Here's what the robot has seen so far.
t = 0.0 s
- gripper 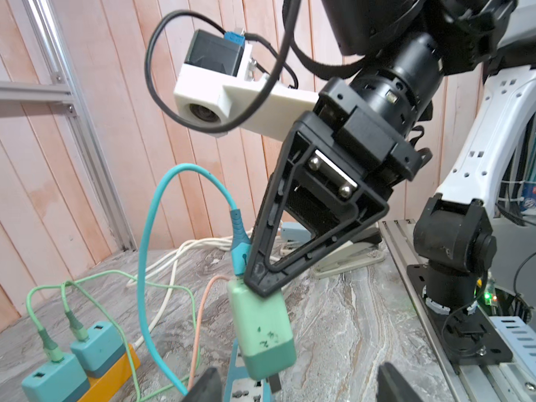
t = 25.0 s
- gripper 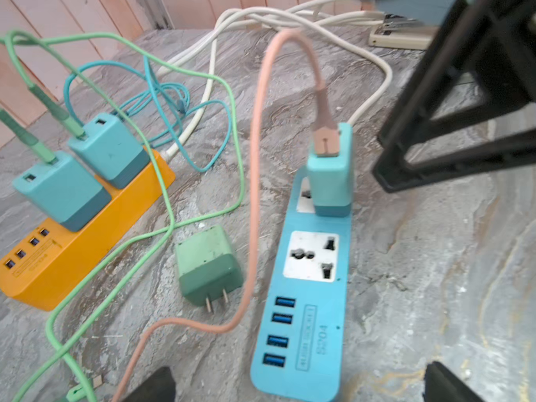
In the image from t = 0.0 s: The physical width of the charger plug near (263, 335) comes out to 1 inch.
